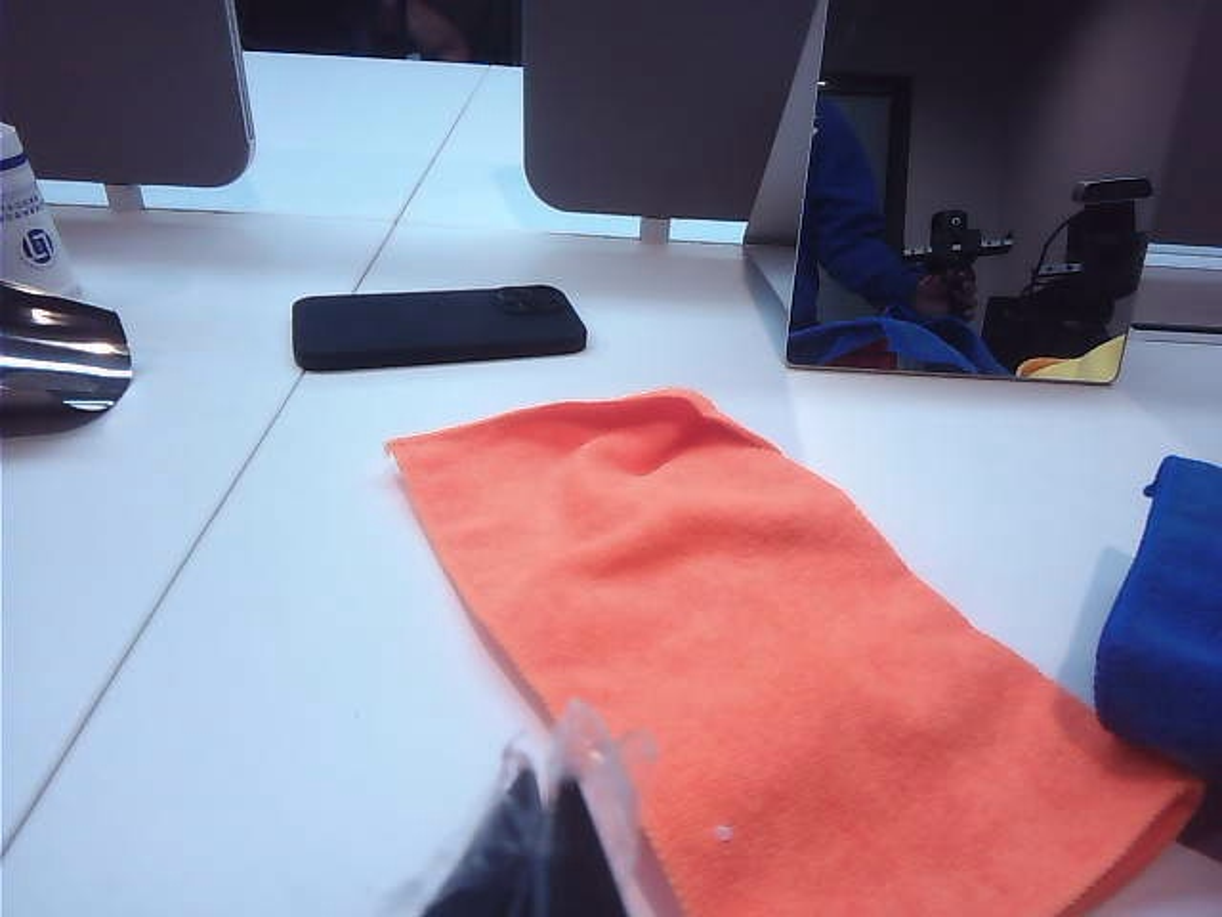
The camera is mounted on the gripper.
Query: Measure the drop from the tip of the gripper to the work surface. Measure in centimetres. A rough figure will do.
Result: 14
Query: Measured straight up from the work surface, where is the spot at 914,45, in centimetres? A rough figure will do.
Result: 17
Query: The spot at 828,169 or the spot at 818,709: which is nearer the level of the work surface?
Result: spot at 818,709
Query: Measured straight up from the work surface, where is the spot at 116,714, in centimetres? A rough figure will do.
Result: 0
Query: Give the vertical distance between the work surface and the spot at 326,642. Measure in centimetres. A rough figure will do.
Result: 0
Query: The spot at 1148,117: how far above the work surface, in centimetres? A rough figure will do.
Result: 14
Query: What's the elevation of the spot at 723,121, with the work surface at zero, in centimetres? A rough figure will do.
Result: 9
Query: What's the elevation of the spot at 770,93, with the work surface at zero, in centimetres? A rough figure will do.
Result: 11
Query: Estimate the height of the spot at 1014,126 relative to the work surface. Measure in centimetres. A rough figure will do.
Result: 13
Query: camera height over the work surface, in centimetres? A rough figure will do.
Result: 22
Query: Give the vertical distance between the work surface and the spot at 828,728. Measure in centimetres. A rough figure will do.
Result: 2
